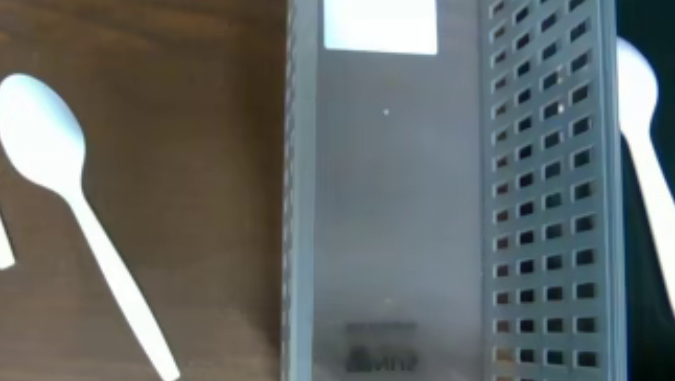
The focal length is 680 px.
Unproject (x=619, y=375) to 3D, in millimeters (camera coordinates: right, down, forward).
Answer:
(103, 69, 266)

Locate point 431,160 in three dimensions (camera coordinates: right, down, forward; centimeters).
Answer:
(4.6, -1.5, 36.7)

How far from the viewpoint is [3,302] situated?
296 mm

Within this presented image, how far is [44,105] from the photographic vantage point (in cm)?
31.9

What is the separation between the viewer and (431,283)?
1.159 ft

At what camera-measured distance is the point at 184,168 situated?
1.093 feet

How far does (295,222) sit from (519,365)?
0.14m

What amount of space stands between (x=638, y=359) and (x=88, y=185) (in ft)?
0.95

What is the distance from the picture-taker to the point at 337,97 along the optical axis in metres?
0.36

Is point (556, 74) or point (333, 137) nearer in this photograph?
point (556, 74)

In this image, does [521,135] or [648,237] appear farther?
[648,237]

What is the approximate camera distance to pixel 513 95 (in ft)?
1.17

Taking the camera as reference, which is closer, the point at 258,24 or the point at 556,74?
the point at 556,74

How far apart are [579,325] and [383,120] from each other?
0.455 ft

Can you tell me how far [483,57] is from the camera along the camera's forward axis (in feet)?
1.26

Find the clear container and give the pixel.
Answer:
(444, 199)

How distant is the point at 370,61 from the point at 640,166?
0.15 metres

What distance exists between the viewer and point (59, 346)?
0.30 m
